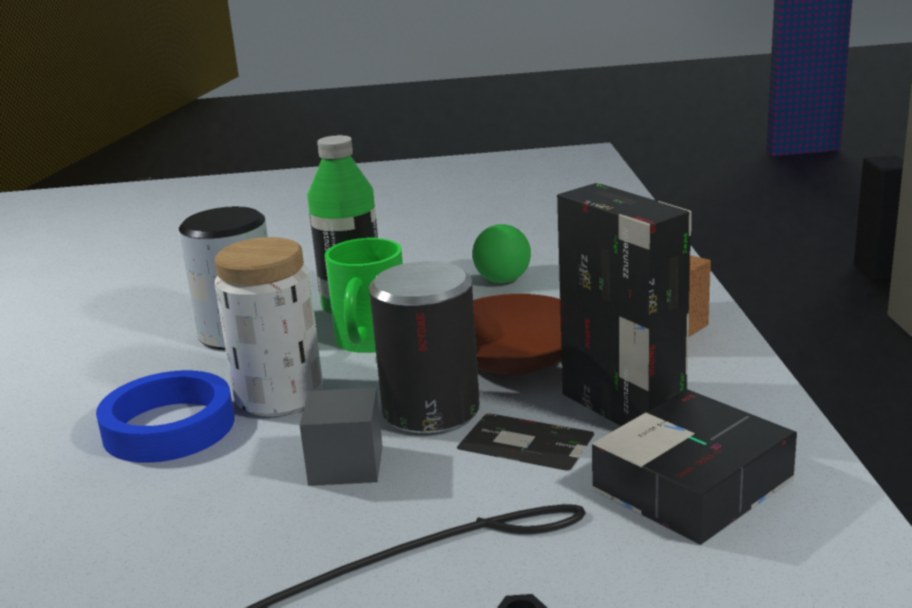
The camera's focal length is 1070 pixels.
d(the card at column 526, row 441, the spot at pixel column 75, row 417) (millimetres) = 358
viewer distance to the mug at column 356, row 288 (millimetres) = 871
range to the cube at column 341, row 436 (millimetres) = 715
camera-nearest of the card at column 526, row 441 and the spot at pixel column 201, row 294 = card at column 526, row 441
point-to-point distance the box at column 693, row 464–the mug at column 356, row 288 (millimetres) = 330
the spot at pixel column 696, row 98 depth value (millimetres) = 4523
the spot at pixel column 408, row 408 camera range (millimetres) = 773
